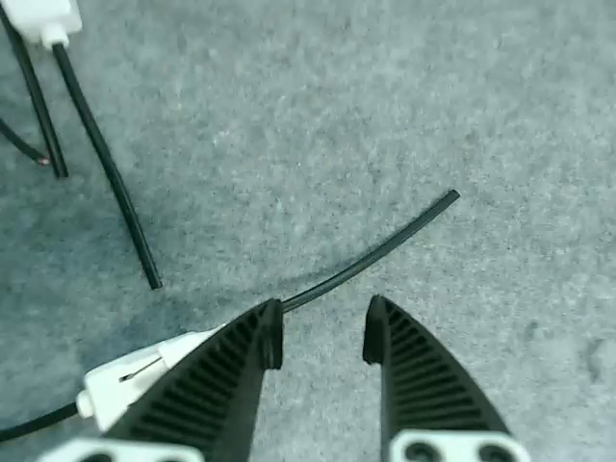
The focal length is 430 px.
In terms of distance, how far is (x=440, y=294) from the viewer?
226mm

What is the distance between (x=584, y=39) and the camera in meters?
0.257

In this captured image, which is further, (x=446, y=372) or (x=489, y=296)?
(x=489, y=296)

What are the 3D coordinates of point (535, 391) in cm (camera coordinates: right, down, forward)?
(11.4, 8.4, 22.9)

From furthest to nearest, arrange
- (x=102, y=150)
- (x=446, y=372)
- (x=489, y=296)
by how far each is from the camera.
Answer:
(x=489, y=296) → (x=102, y=150) → (x=446, y=372)

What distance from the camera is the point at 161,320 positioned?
0.205 metres

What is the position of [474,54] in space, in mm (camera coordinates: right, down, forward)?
(87, -99, 244)

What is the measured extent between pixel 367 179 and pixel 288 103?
0.057 m

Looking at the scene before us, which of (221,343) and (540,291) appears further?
(540,291)

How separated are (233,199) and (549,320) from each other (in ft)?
0.585

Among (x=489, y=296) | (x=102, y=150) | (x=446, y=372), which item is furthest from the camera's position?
(x=489, y=296)

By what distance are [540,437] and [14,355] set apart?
0.260 metres

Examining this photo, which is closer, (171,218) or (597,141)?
(171,218)

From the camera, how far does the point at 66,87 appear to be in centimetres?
21.0

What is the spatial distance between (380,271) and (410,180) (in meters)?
0.051

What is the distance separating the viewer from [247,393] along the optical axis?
0.099 metres

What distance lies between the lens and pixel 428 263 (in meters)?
0.226

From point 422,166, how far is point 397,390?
161 mm

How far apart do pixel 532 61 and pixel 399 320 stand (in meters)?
0.208

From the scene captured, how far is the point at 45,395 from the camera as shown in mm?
196

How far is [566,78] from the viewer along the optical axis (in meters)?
0.251

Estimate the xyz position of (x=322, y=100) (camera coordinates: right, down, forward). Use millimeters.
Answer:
(2, -69, 228)

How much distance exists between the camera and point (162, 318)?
206 millimetres
